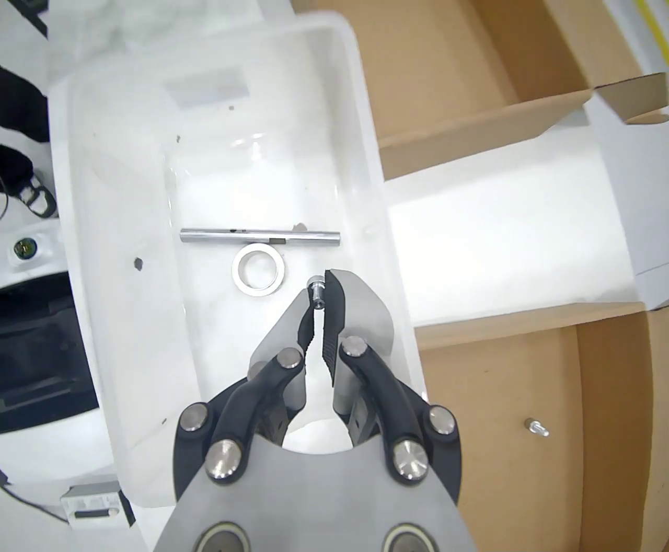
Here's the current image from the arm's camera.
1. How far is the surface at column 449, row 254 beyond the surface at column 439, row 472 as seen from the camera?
0.200 m
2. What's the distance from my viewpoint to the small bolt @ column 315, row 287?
0.125 m
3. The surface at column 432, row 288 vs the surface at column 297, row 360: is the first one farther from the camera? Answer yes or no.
yes
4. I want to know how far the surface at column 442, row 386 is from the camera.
0.246 m
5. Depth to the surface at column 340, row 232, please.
0.247 m
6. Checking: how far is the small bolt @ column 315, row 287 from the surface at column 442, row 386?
0.196 m
